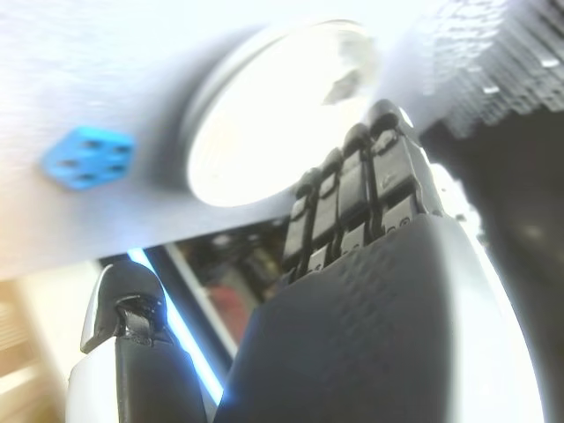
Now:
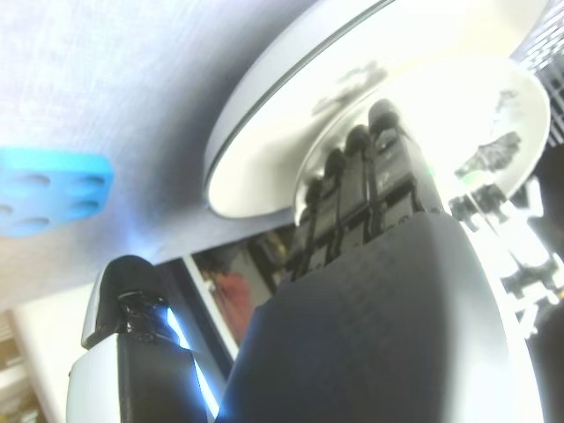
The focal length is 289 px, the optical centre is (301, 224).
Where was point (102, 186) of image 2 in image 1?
[128, 155]
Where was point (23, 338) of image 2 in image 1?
[31, 329]
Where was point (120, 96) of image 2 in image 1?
[144, 97]
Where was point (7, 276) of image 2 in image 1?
[51, 233]
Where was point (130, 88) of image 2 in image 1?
[150, 93]
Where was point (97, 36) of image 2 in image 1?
[138, 65]
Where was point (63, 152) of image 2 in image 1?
[110, 131]
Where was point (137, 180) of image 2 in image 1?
[146, 156]
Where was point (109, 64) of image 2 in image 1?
[142, 79]
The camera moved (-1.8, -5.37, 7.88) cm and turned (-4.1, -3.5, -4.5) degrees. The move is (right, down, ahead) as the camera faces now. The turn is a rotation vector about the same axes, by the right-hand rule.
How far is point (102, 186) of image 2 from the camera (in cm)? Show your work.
In image 1: (128, 155)
Lens distortion: small
With the camera's turn undone = (128, 155) rotated by (4.1, 3.5, 4.5) degrees = (154, 123)
Disparity in y = 123 - 186 = -63 px
Pixels from centre = 123 - 224 = -101 px
Depth = (focal length · move down - pixels from centre · move ahead) / disparity = (289 · (-5.37) - (-101) · 7.88) / (-63) = (-1551.93 - (-795.88)) / (-63) = -756.05 / (-63) = 12.0 cm
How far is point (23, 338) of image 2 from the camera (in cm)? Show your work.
In image 1: (31, 329)
Lens distortion: too large to triangulate
Depth ≈ 35.0 cm
